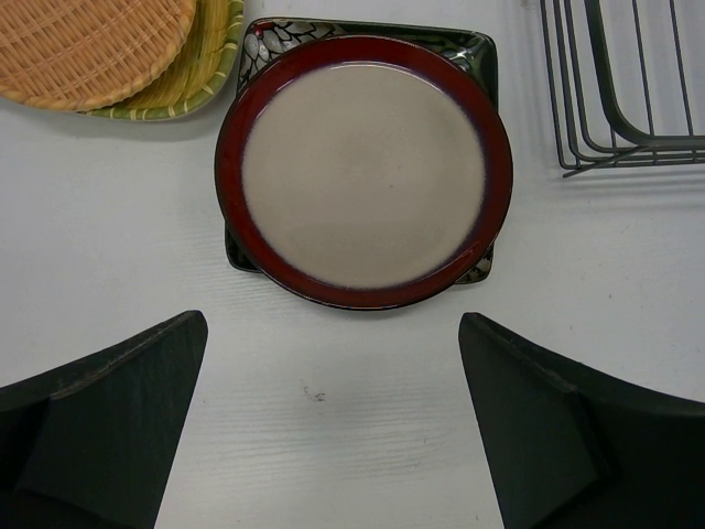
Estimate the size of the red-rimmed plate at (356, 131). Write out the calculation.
Physical size ≈ 20.0 cm
Edge pixels: (215, 172), (511, 172)
Size in the image = 511 - 215 = 296 px
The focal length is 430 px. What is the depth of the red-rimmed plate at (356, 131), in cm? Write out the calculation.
Distance from the camera = focal length * physical size / size in the image = 430 * 20.0 / 296 = 29.1 cm
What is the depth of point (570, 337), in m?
0.32
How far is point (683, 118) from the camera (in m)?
0.34
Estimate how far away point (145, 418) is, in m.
0.11
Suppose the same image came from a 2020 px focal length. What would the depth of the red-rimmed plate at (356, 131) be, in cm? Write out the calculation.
Distance from the camera = focal length * physical size / size in the image = 2020 * 20.0 / 296 = 136.5 cm
